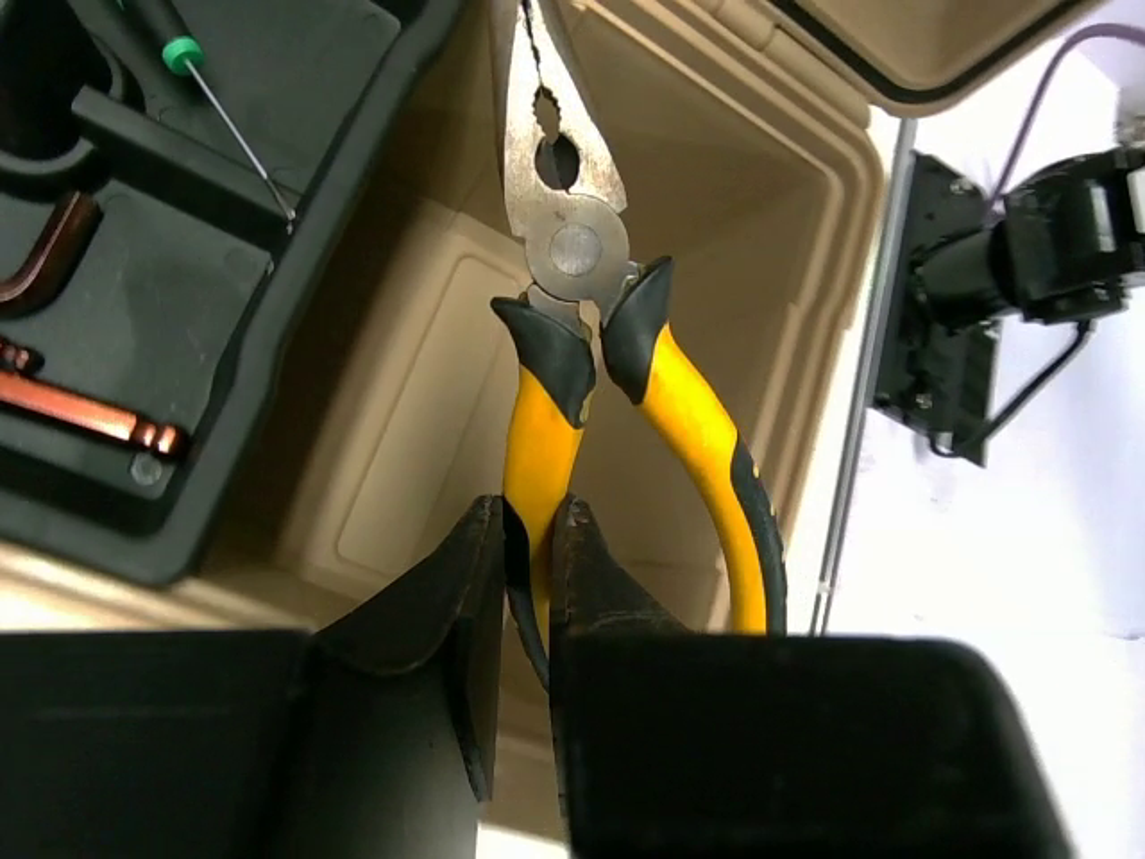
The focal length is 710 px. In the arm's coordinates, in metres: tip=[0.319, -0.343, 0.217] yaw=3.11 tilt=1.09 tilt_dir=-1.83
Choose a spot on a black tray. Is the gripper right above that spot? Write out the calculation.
Black tray: at (181, 303)
Going straight down, the gripper lands at: (382, 533)
Error right in the picture ≈ -0.079 m
Error up in the picture ≈ 0.060 m
Picture right, in the arm's axes = (cos(yaw), sin(yaw)) = (cos(3.11), sin(3.11)) = (-1.000, 0.032)
Picture up, in the arm's axes = (-sin(yaw), cos(yaw)) = (-0.032, -1.000)
Move = error right × picture right + error up × picture up = -0.079 × (-1.000, 0.032) + 0.060 × (-0.032, -1.000) = (0.077, -0.063) m
Target = tip + move = (0.319, -0.343) + (0.077, -0.063) = (0.396, -0.406) m
Length of the move = √(0.077² + (-0.063)²) = 0.099 m
Lined up (within 0.02 m)? 0.099 ≥ 0.02, so no
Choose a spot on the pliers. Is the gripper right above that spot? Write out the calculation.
Pliers: at (566, 201)
Going straight down, the gripper lands at: (382, 533)
Error right in the picture ≈ -0.010 m (measured in the arm's xy plane; from this camera angle, the point appears right of the landing spot)
Error up in the picture ≈ 0.052 m
Picture right, in the arm's axes = (cos(yaw), sin(yaw)) = (cos(3.11), sin(3.11)) = (-1.000, 0.032)
Picture up, in the arm's axes = (-sin(yaw), cos(yaw)) = (-0.032, -1.000)
Move = error right × picture right + error up × picture up = -0.010 × (-1.000, 0.032) + 0.052 × (-0.032, -1.000) = (0.008, -0.052) m
Target = tip + move = (0.319, -0.343) + (0.008, -0.052) = (0.327, -0.395) m
Length of the move = √(0.008² + (-0.052)²) = 0.053 m
Lined up (within 0.02 m)? 0.053 ≥ 0.02, so no
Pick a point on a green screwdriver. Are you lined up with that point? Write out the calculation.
Green screwdriver: at (181, 54)
Going straight down, the gripper lands at: (382, 533)
Error right in the picture ≈ -0.082 m
Error up in the picture ≈ 0.119 m
Picture right, in the arm's axes = (cos(yaw), sin(yaw)) = (cos(3.11), sin(3.11)) = (-1.000, 0.032)
Picture up, in the arm's axes = (-sin(yaw), cos(yaw)) = (-0.032, -1.000)
Move = error right × picture right + error up × picture up = -0.082 × (-1.000, 0.032) + 0.119 × (-0.032, -1.000) = (0.078, -0.122) m
Target = tip + move = (0.319, -0.343) + (0.078, -0.122) = (0.397, -0.465) m
Length of the move = √(0.078² + (-0.122)²) = 0.145 m
Lined up (within 0.02 m)? 0.145 ≥ 0.02, so no
